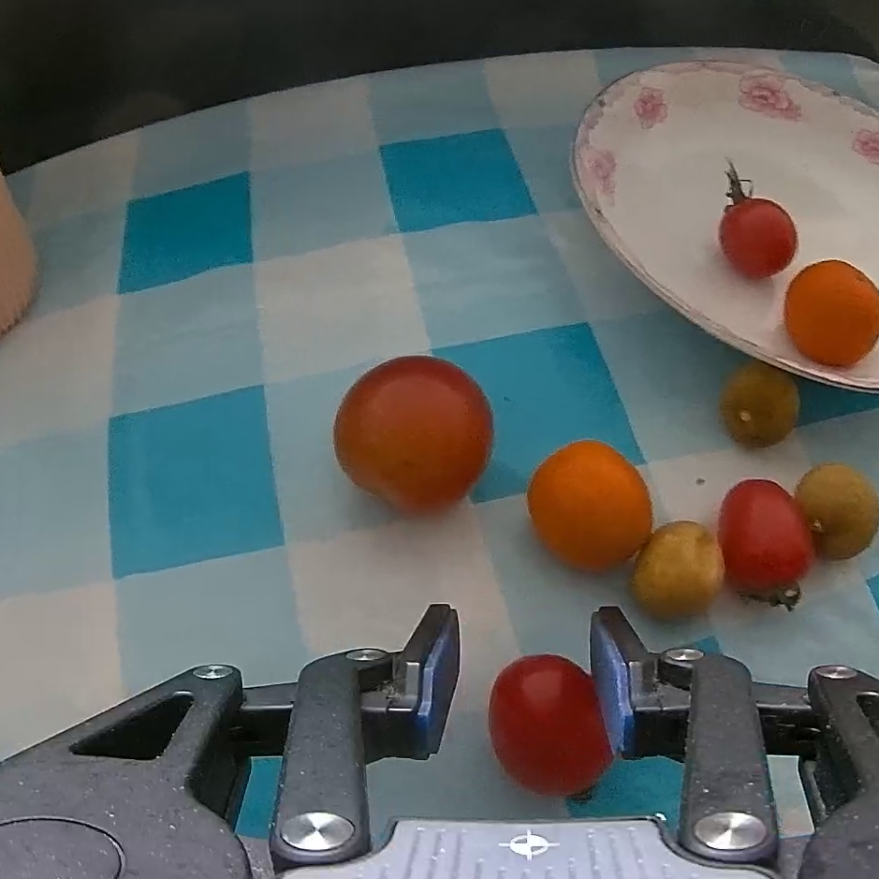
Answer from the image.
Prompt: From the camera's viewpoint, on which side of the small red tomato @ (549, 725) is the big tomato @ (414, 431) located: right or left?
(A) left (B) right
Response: A

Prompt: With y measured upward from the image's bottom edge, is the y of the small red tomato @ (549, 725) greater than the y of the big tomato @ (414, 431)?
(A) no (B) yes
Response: A

